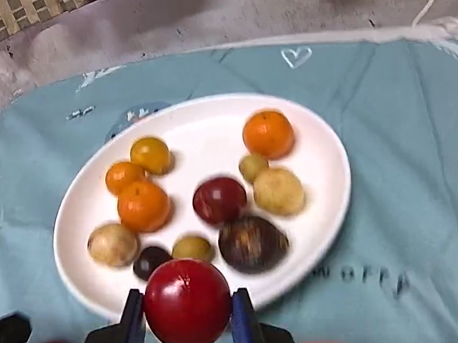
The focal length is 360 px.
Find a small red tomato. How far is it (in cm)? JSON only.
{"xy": [187, 295], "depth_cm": 11.0}
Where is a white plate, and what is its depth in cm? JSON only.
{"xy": [200, 129], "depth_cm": 37.4}
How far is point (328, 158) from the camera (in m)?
0.276
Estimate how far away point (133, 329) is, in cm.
9.8
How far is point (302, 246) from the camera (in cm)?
24.2
